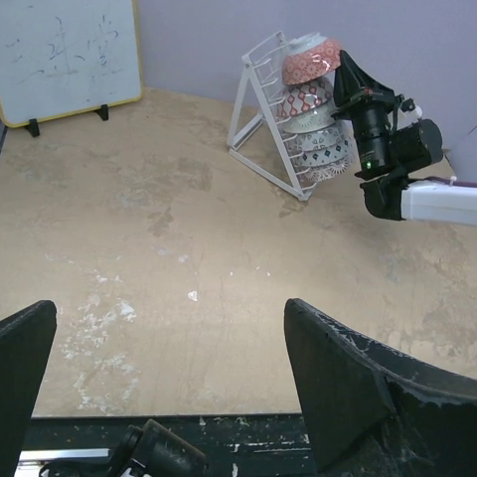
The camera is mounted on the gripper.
Operator: gripper aperture needed for the red-pink bowl near <303, 67>?
Robot: 4.7 cm
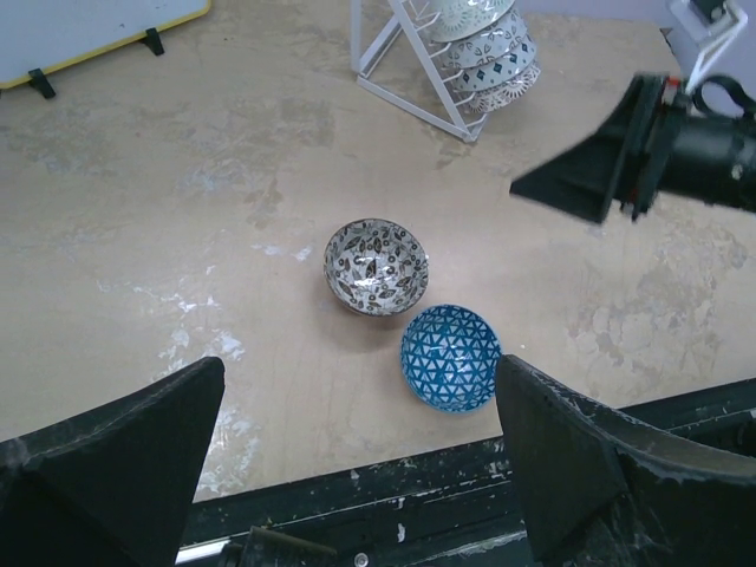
Operator: gripper aperture needed for the bowl near <376, 262>?
Robot: 11.6 cm
